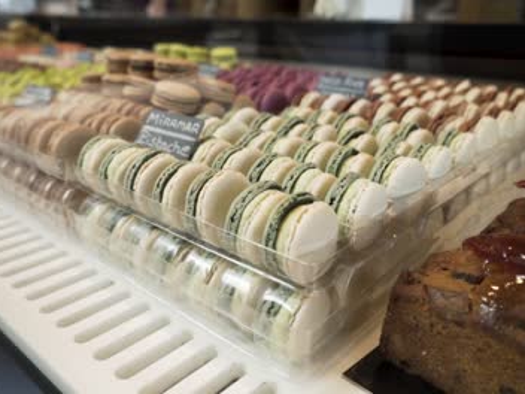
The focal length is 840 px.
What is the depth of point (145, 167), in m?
0.548
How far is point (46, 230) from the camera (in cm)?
62.8
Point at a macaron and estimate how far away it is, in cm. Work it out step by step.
Pixel: (302, 238)
Edge pixels: (297, 282), (306, 194)
Span in the image = √((306 - 297)² + (282 - 194)²) = 88 px
True span ≈ 4.7 cm
Distance = focal length × true span / span in the image = 840 × 4.7 / 88 = 44.9 cm
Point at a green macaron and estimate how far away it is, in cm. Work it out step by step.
Pixel: (278, 223)
Edge pixels: (264, 263), (299, 193)
Span in the image = √((299 - 264)² + (263 - 193)²) = 78 px
True span ≈ 4.3 cm
Distance = focal length × true span / span in the image = 840 × 4.3 / 78 = 46.3 cm
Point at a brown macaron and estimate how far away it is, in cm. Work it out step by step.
Pixel: (176, 97)
Edge pixels: (154, 91), (199, 102)
Span in the image = √((199 - 154)² + (102 - 91)²) = 46 px
True span ≈ 3.9 cm
Distance = focal length × true span / span in the image = 840 × 3.9 / 46 = 71.2 cm
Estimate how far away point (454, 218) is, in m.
0.546
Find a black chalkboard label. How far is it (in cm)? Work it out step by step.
Pixel: (170, 133)
Edge pixels: (142, 129), (199, 138)
Span in the image = √((199 - 142)² + (138 - 129)²) = 58 px
True span ≈ 4.1 cm
Distance = focal length × true span / span in the image = 840 × 4.1 / 58 = 59.4 cm
